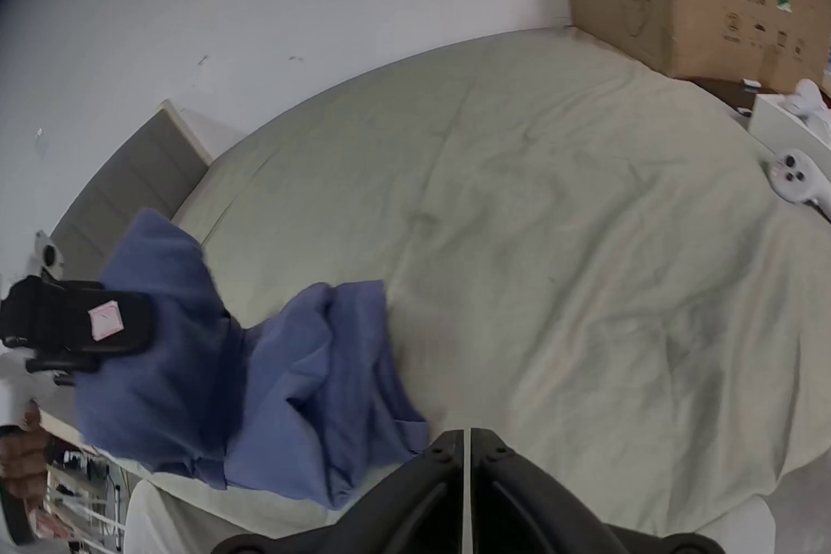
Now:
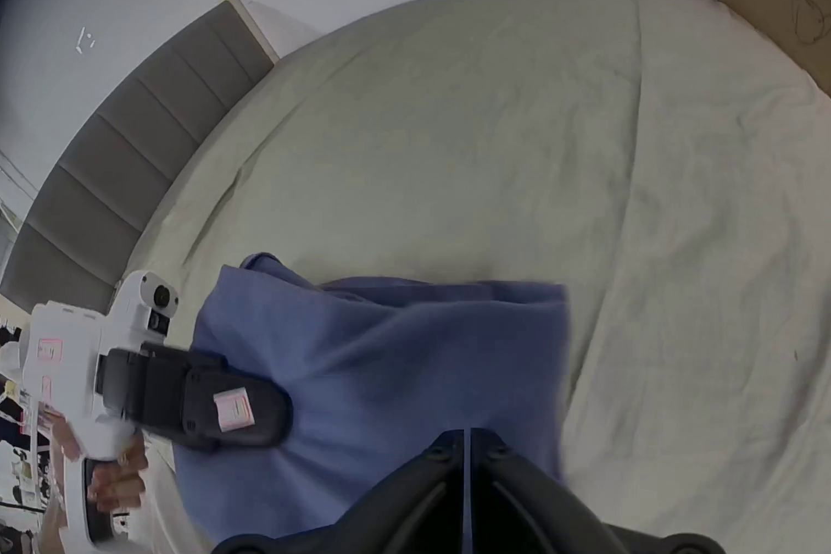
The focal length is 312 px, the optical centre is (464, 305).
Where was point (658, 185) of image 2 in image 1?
[439, 207]
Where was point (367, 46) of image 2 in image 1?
[277, 146]
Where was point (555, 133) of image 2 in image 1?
[380, 194]
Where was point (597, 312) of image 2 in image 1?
[388, 295]
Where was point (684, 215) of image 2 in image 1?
[454, 220]
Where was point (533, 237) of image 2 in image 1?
[357, 264]
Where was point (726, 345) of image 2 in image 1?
[478, 291]
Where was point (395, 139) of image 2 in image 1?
[289, 222]
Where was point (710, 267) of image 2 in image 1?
[469, 247]
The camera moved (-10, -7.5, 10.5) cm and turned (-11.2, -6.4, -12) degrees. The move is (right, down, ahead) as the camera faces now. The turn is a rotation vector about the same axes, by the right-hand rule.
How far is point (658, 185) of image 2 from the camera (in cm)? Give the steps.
Same point in image 1: (439, 207)
Lens distortion: too large to triangulate
Depth by eye ≈ 18.0 cm
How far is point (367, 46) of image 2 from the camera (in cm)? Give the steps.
Same point in image 1: (277, 146)
Lens distortion: too large to triangulate
Depth by eye ≈ 46.2 cm
